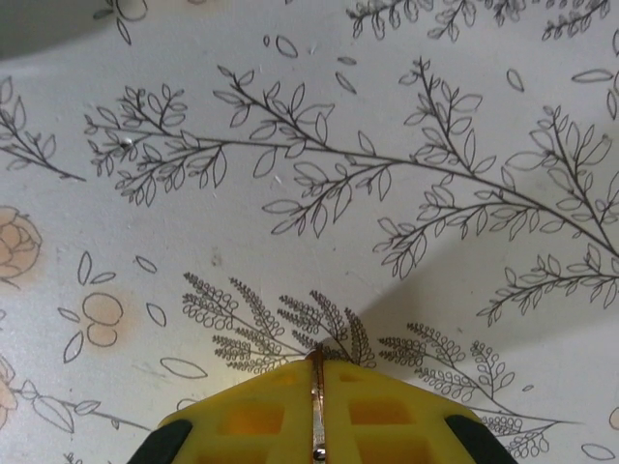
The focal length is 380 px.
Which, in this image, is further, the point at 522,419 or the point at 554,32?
the point at 522,419

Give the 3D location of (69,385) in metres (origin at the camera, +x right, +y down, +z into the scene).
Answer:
(-0.058, 0.037, 0.089)

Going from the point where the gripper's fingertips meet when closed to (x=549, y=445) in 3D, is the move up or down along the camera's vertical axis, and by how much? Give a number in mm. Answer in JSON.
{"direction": "down", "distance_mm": 24}

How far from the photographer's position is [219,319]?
0.290ft

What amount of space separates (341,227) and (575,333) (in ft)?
0.226

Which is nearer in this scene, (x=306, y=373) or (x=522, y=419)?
(x=306, y=373)

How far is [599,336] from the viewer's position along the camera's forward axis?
0.323 feet

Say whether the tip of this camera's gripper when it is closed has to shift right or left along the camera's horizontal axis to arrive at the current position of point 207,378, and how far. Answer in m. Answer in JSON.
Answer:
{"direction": "left", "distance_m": 0.027}

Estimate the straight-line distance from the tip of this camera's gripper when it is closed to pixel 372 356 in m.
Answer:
0.015

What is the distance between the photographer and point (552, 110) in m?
0.084

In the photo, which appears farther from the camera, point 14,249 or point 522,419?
point 522,419

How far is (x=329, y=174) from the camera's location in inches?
3.27

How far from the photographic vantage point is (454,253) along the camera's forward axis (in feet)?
0.294

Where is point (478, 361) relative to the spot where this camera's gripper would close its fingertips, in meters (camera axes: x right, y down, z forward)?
(0.042, -0.002, 0.004)

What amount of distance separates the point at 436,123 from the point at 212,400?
7.3 centimetres

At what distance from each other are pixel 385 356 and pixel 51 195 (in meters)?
0.084

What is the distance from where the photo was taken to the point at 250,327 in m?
0.089

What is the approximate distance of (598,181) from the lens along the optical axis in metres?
0.089

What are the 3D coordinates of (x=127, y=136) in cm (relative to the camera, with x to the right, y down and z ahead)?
(-3.8, -2.0, 7.8)

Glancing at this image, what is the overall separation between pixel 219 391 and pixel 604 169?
0.107 meters

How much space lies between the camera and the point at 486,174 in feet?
0.282

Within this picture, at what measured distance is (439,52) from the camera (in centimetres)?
7.9

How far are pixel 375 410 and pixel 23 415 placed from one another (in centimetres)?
8.4

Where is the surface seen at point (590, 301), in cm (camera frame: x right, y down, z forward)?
(7.1, 1.8, 9.6)

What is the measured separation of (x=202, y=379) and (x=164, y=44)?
0.075 meters
